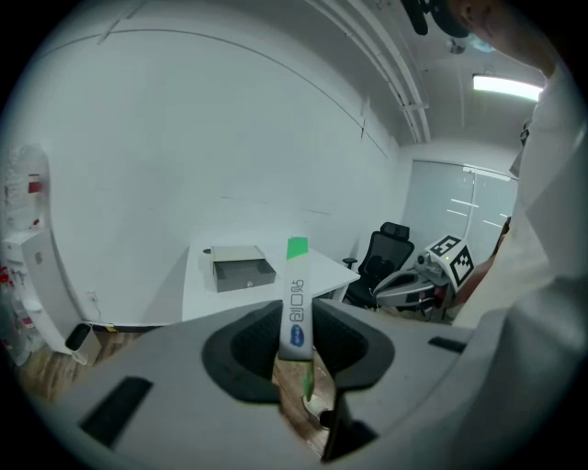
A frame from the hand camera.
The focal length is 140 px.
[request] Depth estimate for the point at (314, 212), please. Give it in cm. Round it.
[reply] 119 centimeters
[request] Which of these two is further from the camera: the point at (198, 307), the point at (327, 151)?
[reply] The point at (327, 151)
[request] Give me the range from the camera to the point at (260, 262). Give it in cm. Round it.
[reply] 61 centimeters
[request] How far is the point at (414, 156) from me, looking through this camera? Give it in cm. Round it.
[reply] 167 centimeters
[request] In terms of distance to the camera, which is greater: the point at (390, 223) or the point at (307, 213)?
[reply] The point at (390, 223)
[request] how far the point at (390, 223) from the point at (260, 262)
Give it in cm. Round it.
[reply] 152 centimeters
